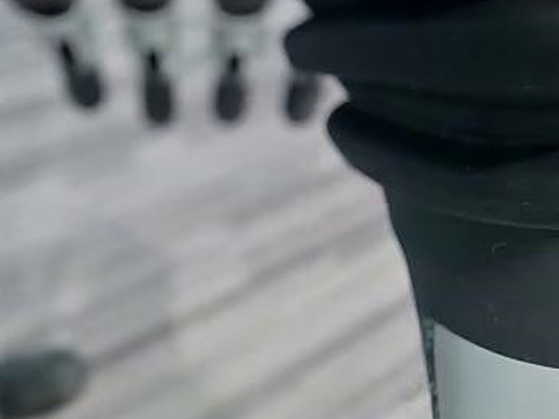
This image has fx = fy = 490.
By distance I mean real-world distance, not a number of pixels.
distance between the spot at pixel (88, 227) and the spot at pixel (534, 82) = 0.559 metres.
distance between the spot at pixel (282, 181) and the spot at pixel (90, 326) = 0.307 metres.
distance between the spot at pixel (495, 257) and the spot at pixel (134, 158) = 0.554 metres.
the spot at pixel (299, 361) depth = 0.637 metres.
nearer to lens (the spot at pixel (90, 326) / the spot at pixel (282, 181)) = The spot at pixel (90, 326).
